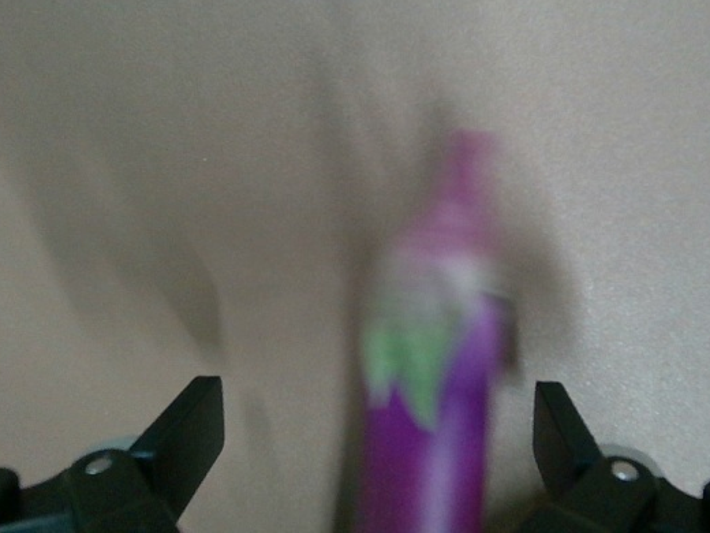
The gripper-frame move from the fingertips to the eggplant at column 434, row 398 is 2 centimeters to the right, 1 centimeter up and 2 centimeters back.
